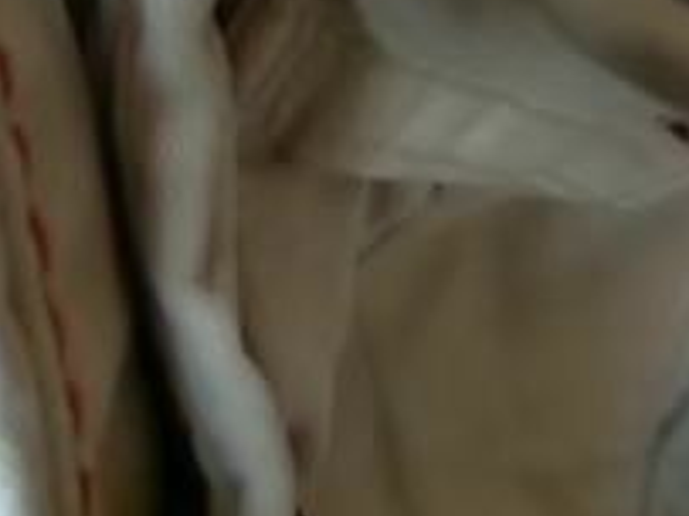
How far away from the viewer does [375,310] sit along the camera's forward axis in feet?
0.66

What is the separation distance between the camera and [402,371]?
0.661 feet

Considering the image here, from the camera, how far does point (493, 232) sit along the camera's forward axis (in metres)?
0.20

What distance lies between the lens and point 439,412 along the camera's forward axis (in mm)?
202

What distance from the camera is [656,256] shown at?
19.2 centimetres

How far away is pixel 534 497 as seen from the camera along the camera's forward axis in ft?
0.67

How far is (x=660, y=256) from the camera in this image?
0.19 metres

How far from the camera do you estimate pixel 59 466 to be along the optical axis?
7.2 centimetres
